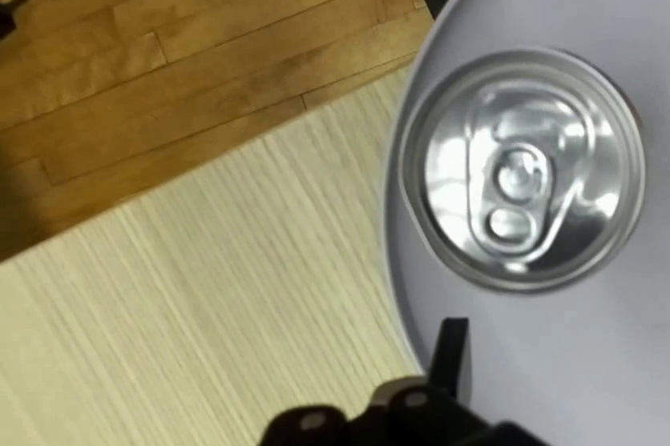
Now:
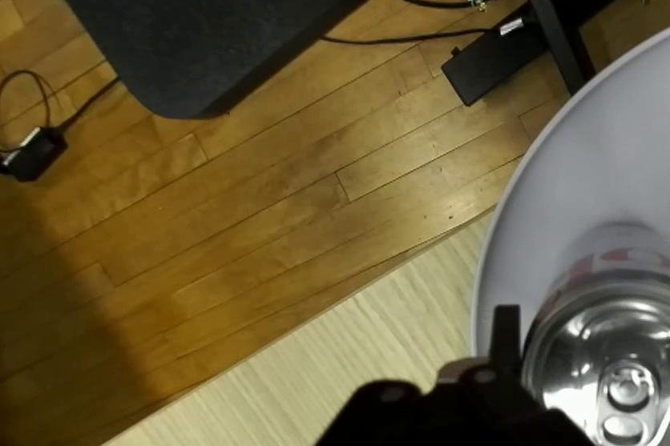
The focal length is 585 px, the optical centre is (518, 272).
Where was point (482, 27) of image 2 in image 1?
out of view
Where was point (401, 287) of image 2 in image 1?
[316, 132]
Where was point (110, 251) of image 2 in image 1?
[50, 147]
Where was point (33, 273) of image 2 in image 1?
out of view
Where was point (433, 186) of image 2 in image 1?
hidden
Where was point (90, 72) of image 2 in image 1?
out of view
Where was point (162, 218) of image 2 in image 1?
[111, 119]
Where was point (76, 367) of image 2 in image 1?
hidden
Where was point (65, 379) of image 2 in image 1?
out of view
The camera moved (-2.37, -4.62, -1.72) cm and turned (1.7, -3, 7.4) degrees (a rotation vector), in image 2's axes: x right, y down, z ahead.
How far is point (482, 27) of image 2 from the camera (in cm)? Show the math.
In image 1: out of view, so can't triangulate
Depth ≈ 91.8 cm
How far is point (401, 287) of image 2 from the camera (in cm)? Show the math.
In image 1: (316, 132)
Lens distortion: small
Without the rotation = (316, 132) rotated by (-1.7, 3, -7.4) degrees = (336, 177)
Parallax in y = 177 − 287 = -110 px
Pixels from centre = 177 − 272 = -95 px
Depth = (focal length × move down − pixels from centre × move ahead) / parallax = (585 × (-4.62) − (-95) × (-1.72)) / (-110) = (-2702.7 − 163.4) / (-110) = -2866.1 / (-110) = 26.1 cm
